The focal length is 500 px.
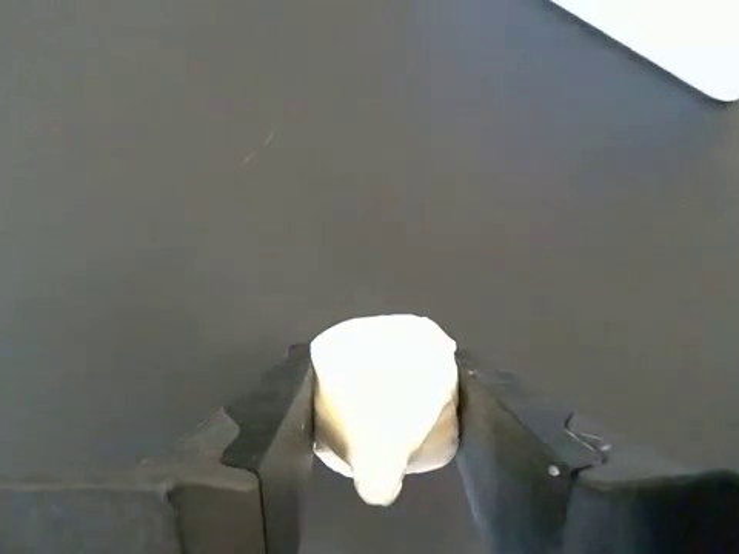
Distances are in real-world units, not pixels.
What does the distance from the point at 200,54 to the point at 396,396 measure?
162mm

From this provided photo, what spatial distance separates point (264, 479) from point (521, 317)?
6.28 inches

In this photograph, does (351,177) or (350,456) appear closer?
(350,456)

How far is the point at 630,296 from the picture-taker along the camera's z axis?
0.722ft

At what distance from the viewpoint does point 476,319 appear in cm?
19.7

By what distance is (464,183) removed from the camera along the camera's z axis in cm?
21.0

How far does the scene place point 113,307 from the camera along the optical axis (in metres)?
0.16

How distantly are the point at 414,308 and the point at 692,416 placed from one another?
0.13 metres

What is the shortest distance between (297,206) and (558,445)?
140mm

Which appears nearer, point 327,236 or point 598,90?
point 327,236

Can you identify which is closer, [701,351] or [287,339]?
[287,339]

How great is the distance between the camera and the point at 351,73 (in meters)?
0.21

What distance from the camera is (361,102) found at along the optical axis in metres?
0.20

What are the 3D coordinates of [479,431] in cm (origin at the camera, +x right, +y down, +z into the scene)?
(1.8, 2.6, 8.5)

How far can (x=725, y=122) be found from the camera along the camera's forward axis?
26.3cm

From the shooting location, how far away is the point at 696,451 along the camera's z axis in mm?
211

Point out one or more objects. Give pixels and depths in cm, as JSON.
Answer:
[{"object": "white garlic bulb", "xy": [382, 396], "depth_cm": 9.2}]

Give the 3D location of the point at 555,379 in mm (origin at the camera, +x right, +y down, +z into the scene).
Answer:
(73, 40, 200)
